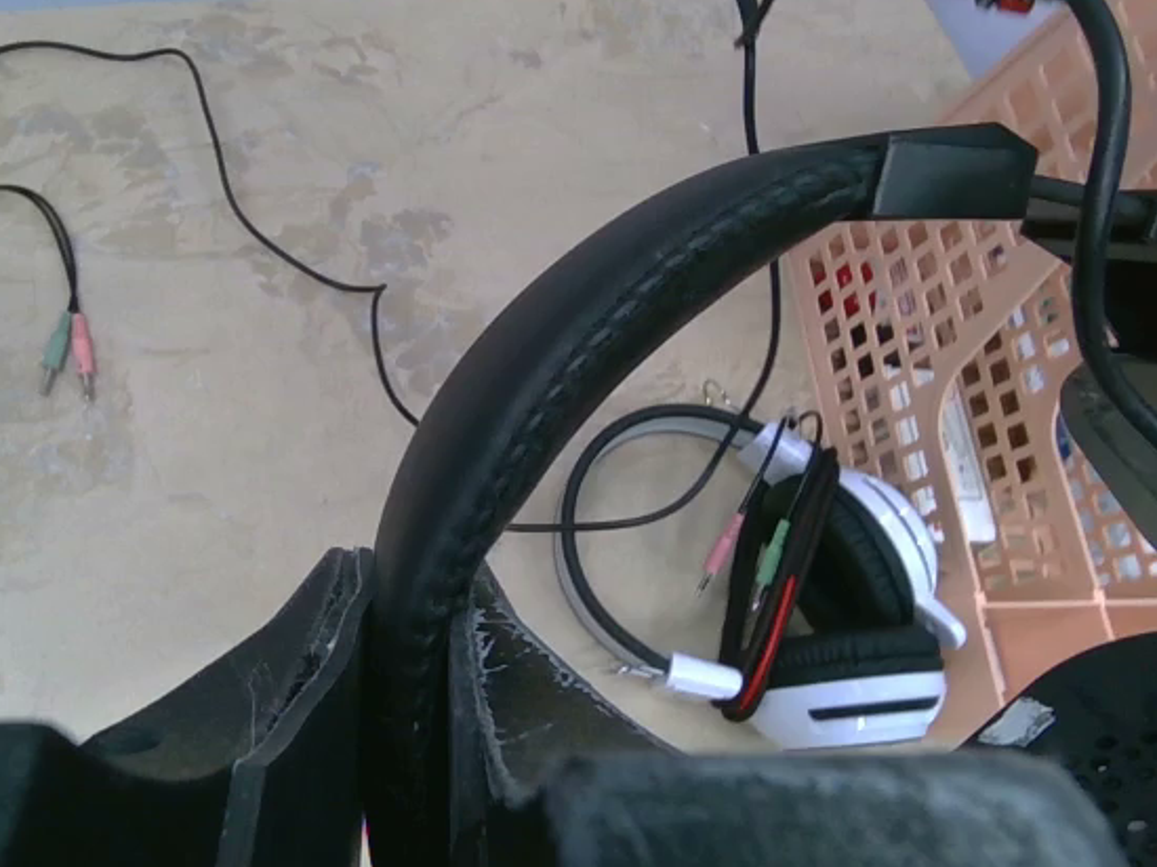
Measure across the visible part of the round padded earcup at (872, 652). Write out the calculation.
True size: about 7.8 cm
Edges: (772, 663), (938, 645)
Apparent size = sqrt((938 - 772)^2 + (663 - 645)^2) = 167 px
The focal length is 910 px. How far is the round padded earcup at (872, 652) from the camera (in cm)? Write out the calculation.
Distance = focal length * true size / apparent size = 910 * 7.8 / 167 = 42.5 cm
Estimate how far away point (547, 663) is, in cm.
9.3
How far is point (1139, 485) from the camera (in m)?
0.168
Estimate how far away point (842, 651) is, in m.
0.423
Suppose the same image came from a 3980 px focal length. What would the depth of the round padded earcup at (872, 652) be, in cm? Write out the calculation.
Distance = focal length * true size / apparent size = 3980 * 7.8 / 167 = 185.9 cm
